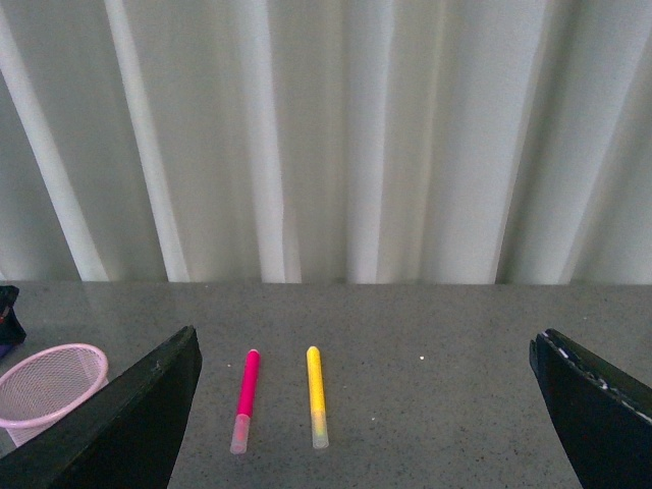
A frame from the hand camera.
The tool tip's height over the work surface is 29.4 centimeters.
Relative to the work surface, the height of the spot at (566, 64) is 32.7 centimeters.
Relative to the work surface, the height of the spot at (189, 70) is 32.5 centimeters.
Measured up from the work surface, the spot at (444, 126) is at 24.9 centimeters.
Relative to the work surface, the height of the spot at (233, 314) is 0.0 centimeters.
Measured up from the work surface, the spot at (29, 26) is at 37.6 centimeters.
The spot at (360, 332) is 0.0 centimeters above the work surface.
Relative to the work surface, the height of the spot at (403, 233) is 8.3 centimeters.
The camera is 36.0 centimeters above the work surface.
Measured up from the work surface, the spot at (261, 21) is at 37.7 centimeters.
